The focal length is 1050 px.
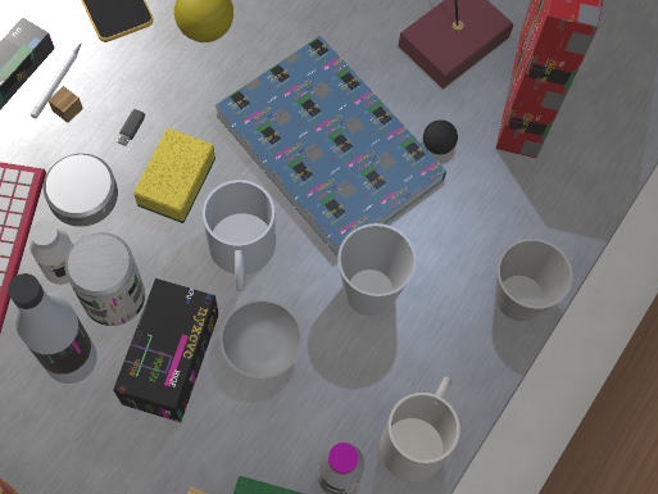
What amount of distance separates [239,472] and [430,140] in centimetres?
45.7

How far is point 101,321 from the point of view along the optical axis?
119.5 centimetres

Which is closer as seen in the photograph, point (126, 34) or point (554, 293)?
point (554, 293)

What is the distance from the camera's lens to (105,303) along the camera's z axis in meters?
1.14

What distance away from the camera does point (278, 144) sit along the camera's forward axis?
1.28 m

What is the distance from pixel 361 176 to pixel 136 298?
306mm

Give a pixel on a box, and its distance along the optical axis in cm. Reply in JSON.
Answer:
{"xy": [553, 44], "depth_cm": 109.6}

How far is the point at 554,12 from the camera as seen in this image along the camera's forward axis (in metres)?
1.06

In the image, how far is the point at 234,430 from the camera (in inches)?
46.06

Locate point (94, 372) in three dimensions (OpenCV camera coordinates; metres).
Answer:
(-0.268, 0.143, 1.189)

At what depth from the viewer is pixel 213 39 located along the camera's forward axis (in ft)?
4.38

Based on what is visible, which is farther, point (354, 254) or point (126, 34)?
point (126, 34)

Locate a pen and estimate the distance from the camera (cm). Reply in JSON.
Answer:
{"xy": [55, 82], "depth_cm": 132.2}

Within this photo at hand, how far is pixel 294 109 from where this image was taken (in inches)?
51.22

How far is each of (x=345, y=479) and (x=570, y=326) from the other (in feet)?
3.07

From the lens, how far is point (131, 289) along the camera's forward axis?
1.15 metres

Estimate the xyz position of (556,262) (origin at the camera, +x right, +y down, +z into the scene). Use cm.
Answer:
(25.6, 1.7, 119.5)

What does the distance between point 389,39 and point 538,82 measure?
0.898 ft
